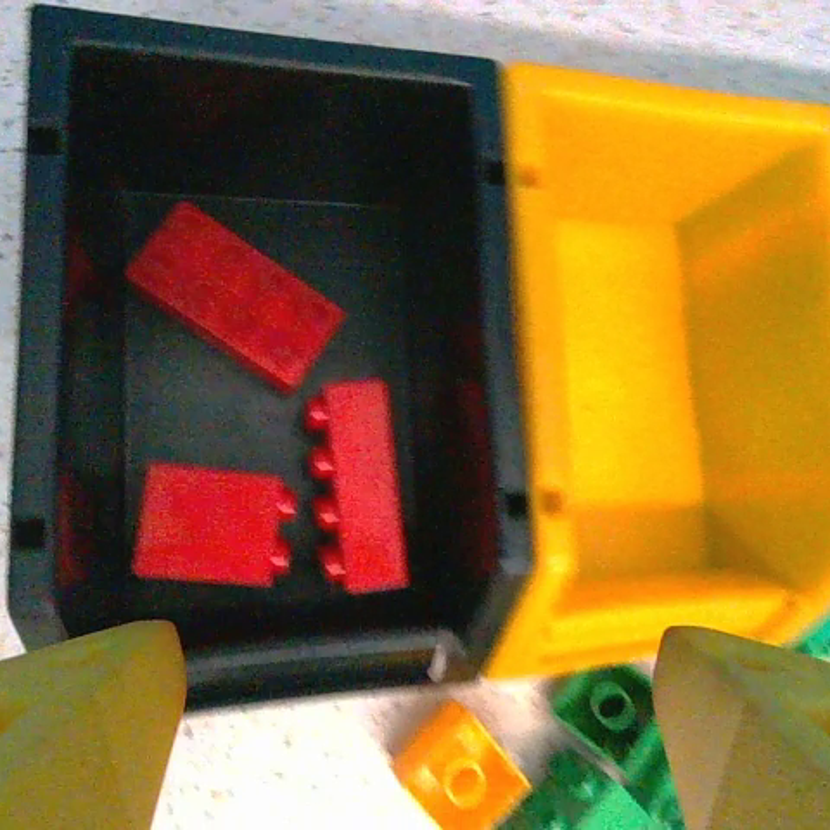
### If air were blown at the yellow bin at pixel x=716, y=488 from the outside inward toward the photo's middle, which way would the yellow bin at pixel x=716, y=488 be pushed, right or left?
left

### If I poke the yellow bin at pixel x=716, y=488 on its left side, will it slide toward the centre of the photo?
no

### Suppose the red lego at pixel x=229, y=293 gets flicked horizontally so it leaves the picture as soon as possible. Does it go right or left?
left

